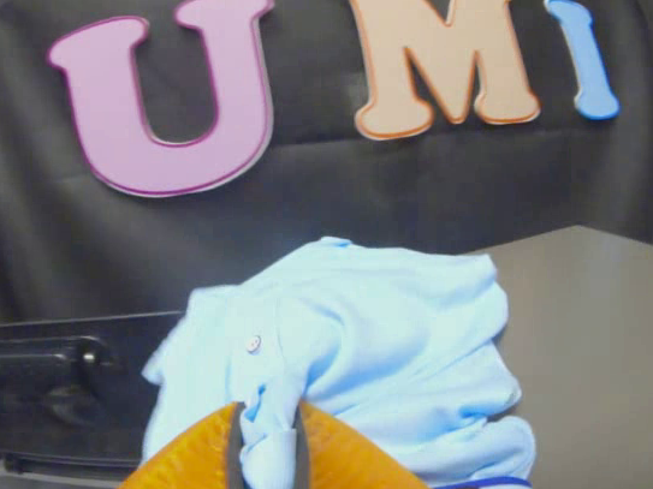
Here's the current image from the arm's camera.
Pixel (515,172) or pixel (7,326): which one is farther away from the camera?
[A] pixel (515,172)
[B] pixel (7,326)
A
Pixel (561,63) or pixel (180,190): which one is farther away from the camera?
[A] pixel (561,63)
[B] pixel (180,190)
A
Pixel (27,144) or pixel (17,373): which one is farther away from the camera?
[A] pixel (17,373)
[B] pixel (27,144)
B
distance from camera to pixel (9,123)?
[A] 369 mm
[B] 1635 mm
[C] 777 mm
A
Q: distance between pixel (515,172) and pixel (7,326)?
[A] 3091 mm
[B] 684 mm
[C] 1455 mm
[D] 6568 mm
B
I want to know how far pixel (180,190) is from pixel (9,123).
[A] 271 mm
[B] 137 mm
A
